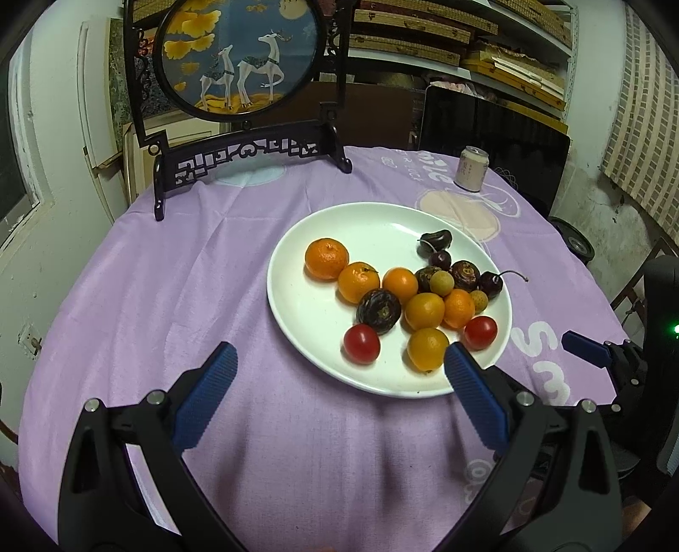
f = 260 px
Compared with pixel [388, 49], is pixel [553, 200] farther from the camera? Write 1 for yes and 0 for no.
Answer:
1
In terms of depth, which comes first from the camera: pixel [382, 319] or pixel [245, 131]?
Answer:
pixel [382, 319]
I need to know which of pixel [132, 185] and pixel [388, 405] is farther from the camera.
Answer:
pixel [132, 185]
depth from camera for pixel [259, 74]
(in inches)
Answer:
roughly 13.6 inches
How much distance lies between pixel [382, 319] and pixel [388, 405], point to point, in inches?
Answer:
roughly 2.9 inches
